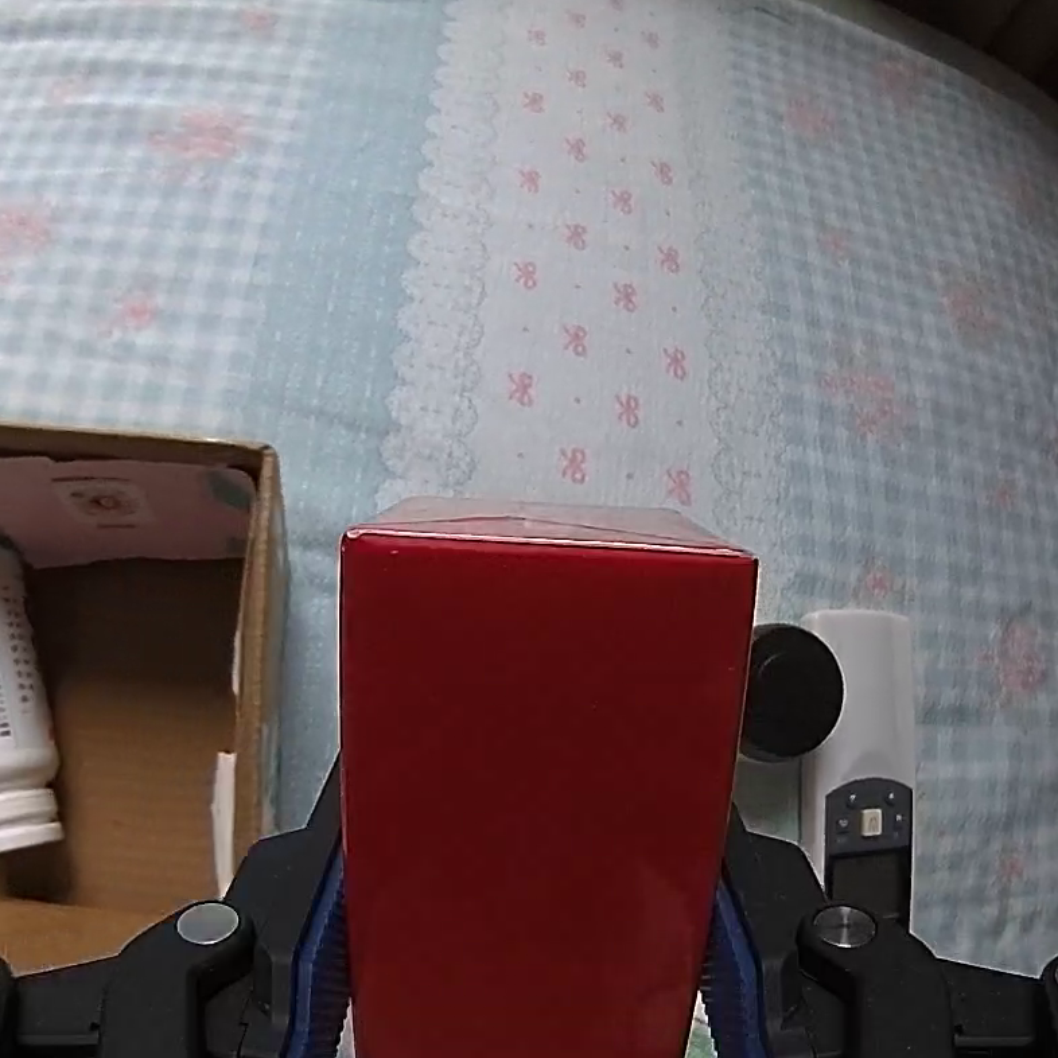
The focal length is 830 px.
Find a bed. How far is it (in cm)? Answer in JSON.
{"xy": [123, 182], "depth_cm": 34.1}
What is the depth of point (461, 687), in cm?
8.2
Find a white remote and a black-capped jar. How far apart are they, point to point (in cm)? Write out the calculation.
White remote: at (863, 732), depth ≈ 33.3 cm
Black-capped jar: at (793, 689), depth ≈ 29.9 cm
Gap in the image plane ≈ 5.2 cm
Depth gap = 33.3 - 29.9 = 3.4 cm
Distance = sqrt(gap in the image plane^2 + depth gap^2) = sqrt(5.2^2 + 3.4^2) = 6.2 cm
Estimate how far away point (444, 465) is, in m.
0.340
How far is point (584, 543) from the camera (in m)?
0.081
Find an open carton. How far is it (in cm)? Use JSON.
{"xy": [247, 679], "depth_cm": 20.5}
